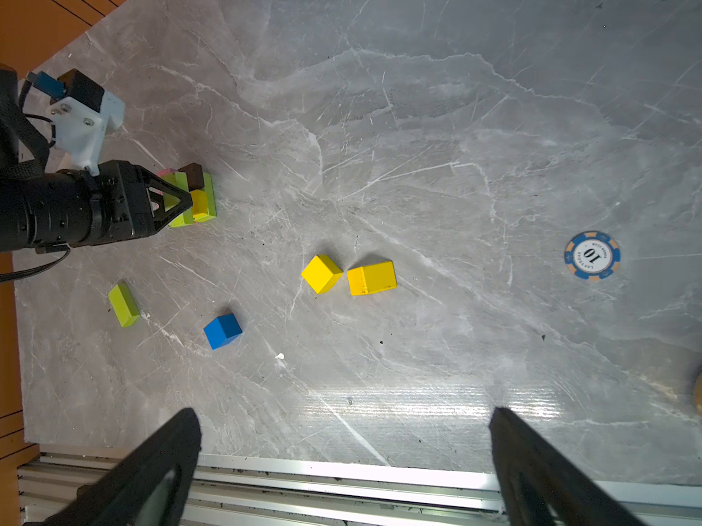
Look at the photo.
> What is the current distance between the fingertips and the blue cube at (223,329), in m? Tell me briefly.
0.326 m, roughly.
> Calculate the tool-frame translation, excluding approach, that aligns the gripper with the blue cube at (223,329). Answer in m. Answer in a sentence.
It's 0.152 m left and 0.164 m down.
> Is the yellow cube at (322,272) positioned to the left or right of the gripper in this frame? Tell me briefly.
Easy: left.
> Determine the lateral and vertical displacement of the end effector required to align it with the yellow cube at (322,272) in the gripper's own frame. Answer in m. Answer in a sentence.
Shift 0.020 m left and 0.076 m down.
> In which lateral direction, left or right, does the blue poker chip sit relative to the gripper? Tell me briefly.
Confirmed: right.
